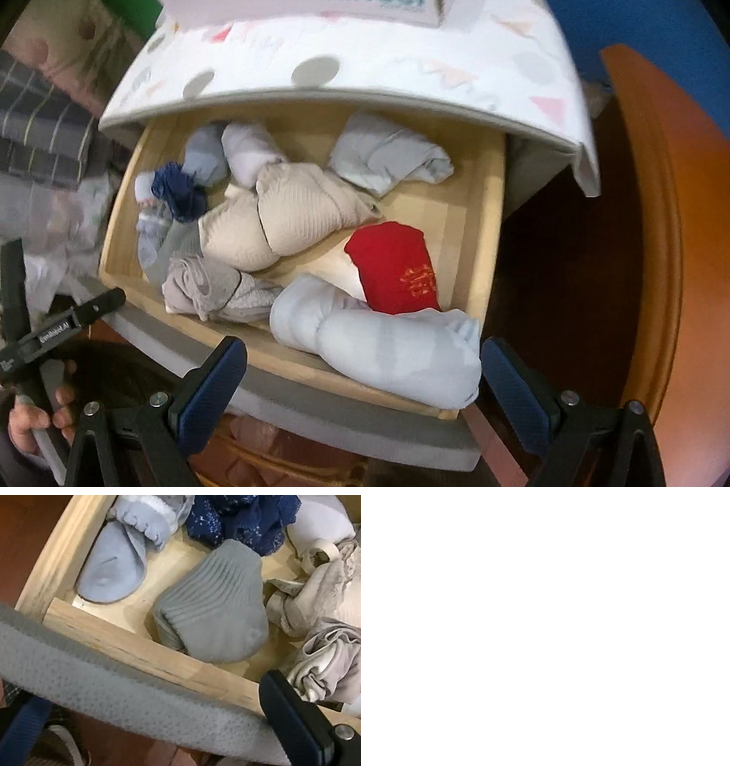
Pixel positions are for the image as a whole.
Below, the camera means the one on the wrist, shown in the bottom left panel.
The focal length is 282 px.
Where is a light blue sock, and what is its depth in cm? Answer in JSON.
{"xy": [120, 558], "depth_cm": 18.6}
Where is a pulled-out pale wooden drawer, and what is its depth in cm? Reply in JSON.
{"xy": [83, 535], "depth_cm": 13.3}
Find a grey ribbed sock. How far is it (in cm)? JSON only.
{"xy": [212, 609], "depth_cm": 17.3}
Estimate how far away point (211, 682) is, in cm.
13.6
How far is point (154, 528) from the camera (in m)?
0.179
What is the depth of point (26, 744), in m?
0.079
